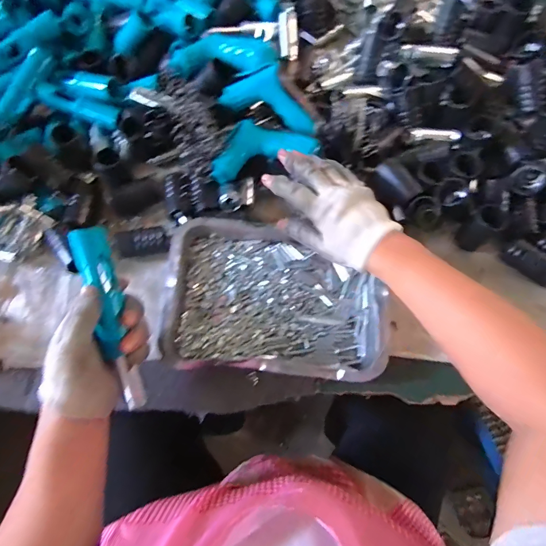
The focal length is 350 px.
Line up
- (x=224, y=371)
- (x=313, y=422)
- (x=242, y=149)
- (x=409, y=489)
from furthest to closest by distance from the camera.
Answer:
(x=313, y=422) > (x=409, y=489) > (x=242, y=149) > (x=224, y=371)

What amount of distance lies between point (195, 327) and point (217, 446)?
50.3 cm

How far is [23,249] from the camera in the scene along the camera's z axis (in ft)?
1.455

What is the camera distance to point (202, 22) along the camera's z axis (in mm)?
506

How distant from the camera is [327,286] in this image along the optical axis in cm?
42.9

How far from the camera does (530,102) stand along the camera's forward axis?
1.539ft

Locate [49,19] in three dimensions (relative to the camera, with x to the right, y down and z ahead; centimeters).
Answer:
(-32.3, -36.6, 50.1)

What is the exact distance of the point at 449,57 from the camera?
490 mm

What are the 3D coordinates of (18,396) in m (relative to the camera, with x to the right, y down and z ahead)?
(-0.290, 0.141, 0.396)

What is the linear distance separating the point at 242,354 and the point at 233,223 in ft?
0.534

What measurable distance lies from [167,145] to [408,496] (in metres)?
0.604

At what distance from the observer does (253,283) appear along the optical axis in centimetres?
43.0

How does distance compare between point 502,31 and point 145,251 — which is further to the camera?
point 502,31

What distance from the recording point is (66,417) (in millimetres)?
296

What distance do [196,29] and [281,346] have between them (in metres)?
0.470

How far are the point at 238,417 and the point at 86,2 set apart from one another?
32.78 inches

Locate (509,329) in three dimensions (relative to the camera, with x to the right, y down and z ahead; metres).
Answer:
(0.205, 0.049, 0.302)

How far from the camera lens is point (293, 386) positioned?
1.306 feet

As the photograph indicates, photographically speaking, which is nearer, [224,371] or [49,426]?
[49,426]

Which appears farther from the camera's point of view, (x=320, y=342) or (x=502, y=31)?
(x=502, y=31)

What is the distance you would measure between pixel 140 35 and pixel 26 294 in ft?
1.278

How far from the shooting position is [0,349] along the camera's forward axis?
406mm

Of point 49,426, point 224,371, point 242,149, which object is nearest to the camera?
point 49,426
